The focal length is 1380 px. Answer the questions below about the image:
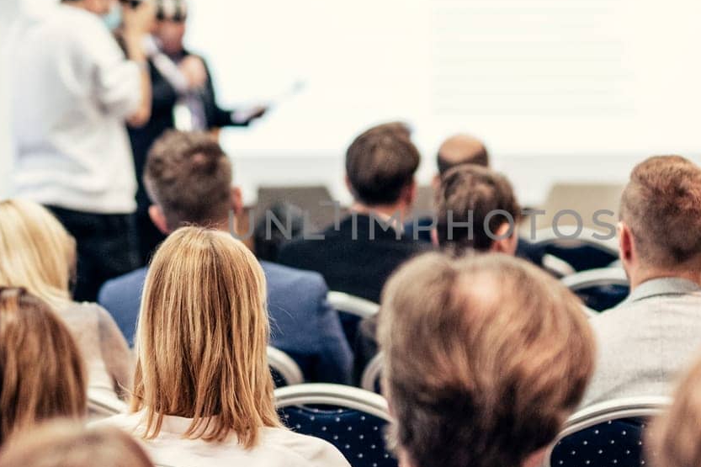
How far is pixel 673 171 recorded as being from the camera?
2.57m

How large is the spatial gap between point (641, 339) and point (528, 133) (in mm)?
4560

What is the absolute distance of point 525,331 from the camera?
1.29 meters

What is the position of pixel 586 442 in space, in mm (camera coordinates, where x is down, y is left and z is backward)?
(305, -345, -1998)

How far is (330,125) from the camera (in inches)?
279

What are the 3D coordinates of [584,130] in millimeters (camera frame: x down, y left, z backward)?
(-512, -1166, -6809)

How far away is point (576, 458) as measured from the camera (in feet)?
6.63

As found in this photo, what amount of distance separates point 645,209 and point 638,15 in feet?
14.4

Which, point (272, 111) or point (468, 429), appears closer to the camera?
point (468, 429)

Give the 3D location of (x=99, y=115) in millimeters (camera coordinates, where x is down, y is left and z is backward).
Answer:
(-422, 895, -4973)

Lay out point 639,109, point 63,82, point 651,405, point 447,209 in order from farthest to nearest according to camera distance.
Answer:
1. point 639,109
2. point 63,82
3. point 447,209
4. point 651,405

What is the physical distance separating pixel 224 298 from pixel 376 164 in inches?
77.7

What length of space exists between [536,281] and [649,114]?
18.3 ft

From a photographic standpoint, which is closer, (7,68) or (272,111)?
(7,68)

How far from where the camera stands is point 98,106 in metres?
4.96

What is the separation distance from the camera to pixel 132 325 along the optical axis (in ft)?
10.4

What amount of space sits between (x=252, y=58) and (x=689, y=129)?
226 cm

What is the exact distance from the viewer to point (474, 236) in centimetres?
333

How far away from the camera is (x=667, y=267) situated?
2537 millimetres

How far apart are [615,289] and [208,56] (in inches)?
159

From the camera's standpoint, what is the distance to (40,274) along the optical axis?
9.90 ft

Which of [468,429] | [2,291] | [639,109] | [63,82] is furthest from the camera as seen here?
[639,109]

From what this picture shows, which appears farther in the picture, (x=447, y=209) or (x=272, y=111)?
(x=272, y=111)
